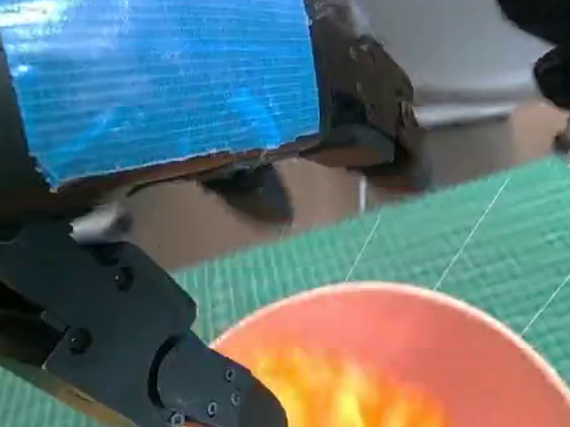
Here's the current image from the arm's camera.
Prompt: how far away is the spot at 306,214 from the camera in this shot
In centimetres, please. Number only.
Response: 152.0

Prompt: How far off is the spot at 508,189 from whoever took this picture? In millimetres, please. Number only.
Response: 421

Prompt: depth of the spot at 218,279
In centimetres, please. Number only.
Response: 42.8

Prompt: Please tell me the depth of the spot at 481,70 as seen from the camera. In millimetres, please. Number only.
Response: 994

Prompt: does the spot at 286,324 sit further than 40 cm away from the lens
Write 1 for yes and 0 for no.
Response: 0

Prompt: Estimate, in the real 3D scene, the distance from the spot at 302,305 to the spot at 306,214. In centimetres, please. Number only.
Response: 124.9

